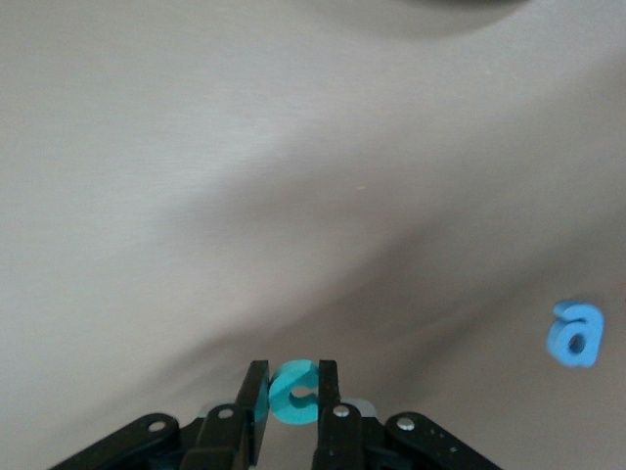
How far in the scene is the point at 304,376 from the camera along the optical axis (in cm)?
15.5

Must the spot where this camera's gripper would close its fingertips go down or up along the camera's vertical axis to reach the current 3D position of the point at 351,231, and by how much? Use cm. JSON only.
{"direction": "up", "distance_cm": 6.6}

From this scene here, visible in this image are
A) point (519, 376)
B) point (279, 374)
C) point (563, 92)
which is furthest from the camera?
point (519, 376)

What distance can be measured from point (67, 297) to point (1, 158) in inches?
2.64

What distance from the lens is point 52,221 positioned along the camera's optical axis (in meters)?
0.170

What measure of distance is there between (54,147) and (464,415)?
0.782ft

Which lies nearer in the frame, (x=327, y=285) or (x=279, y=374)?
(x=279, y=374)

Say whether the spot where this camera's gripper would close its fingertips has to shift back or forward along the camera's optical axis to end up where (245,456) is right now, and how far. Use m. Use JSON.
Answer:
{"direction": "back", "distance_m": 0.046}

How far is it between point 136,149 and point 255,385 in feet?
0.374

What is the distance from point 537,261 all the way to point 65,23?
0.794ft

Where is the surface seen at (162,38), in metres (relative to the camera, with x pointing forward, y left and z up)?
(0.162, 0.066, 0.086)

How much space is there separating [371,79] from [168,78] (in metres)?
0.090

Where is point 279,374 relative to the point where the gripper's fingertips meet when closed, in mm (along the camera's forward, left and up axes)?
(-8, 5, 6)

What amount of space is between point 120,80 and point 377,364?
0.584 ft

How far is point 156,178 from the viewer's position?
0.170 m

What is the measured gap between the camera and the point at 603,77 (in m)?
0.178

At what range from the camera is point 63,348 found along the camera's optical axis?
0.587 ft

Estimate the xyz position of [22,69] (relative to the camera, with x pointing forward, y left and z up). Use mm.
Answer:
(160, 125, 72)

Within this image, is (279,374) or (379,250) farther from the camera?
(379,250)

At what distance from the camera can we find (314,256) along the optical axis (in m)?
0.181

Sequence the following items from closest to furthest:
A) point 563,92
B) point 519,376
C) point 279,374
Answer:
point 279,374 → point 563,92 → point 519,376

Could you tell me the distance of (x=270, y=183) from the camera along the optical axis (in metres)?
0.174

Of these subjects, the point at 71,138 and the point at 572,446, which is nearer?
the point at 71,138

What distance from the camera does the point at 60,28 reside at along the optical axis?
158 millimetres

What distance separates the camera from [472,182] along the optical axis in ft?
0.594

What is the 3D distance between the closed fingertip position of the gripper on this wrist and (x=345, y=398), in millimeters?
42

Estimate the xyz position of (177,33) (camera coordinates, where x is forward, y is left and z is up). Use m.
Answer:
(0.162, 0.060, 0.088)
